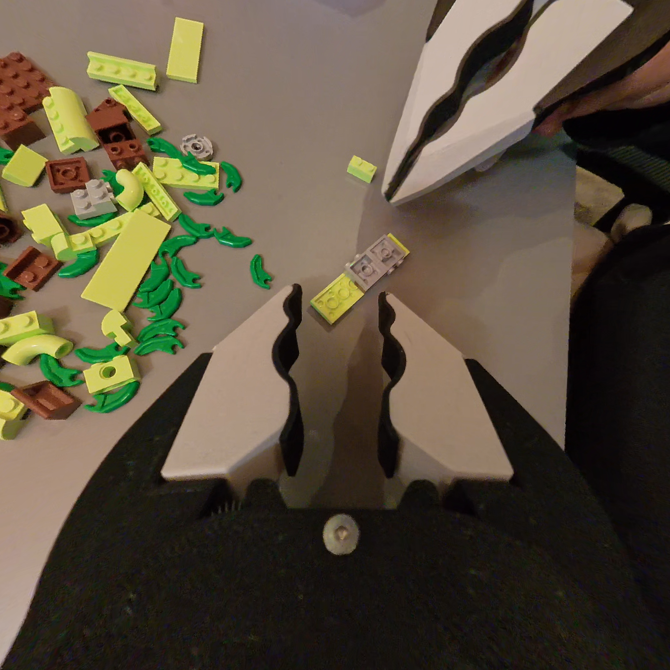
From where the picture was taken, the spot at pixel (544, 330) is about 18.3 centimetres away.
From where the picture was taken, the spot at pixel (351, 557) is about 4.9 centimetres away.
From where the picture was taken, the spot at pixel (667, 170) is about 27.1 centimetres away.
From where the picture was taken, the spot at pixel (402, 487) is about 14.6 centimetres away.
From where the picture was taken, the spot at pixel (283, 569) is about 4.8 centimetres away.
